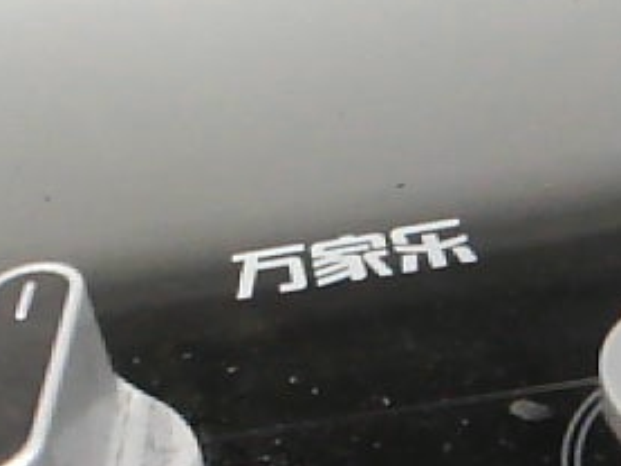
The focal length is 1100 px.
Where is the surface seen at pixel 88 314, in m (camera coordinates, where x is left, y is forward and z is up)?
(0.031, 0.154, -0.012)

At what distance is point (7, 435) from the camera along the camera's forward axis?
0.432ft

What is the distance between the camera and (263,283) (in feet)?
0.723

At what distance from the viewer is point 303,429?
184mm

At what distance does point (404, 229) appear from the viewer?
0.755ft

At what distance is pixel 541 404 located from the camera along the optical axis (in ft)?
0.599

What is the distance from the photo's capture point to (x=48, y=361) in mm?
142

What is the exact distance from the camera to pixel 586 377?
0.186 m

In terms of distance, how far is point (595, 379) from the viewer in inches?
7.28

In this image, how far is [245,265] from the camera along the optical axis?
227 mm

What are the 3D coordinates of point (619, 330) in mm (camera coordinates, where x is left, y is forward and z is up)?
(-45, 167, -14)

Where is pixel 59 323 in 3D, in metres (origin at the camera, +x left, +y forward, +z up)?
(0.034, 0.148, -0.012)
